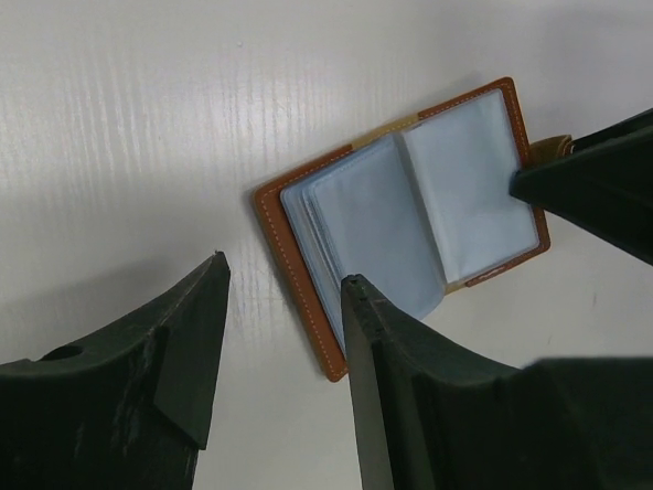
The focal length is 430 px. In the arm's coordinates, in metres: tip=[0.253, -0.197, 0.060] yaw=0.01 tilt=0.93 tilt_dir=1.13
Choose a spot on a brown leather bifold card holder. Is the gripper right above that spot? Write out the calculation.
Brown leather bifold card holder: at (406, 208)
Spot straight below the gripper: (236, 267)
Error right in the picture ≈ 0.085 m
Error up in the picture ≈ 0.025 m
Picture right, in the arm's axes = (cos(yaw), sin(yaw)) = (cos(0.01), sin(0.01)) = (1.000, 0.010)
Picture up, in the arm's axes = (-sin(yaw), cos(yaw)) = (-0.010, 1.000)
Move = error right × picture right + error up × picture up = 0.085 × (1.000, 0.010) + 0.025 × (-0.010, 1.000) = (0.085, 0.026) m
Target = tip + move = (0.253, -0.197) + (0.085, 0.026) = (0.338, -0.171) m
Length of the move = √(0.085² + 0.026²) = 0.089 m
Lined up (within 0.02 m)? 0.089 ≥ 0.02, so no
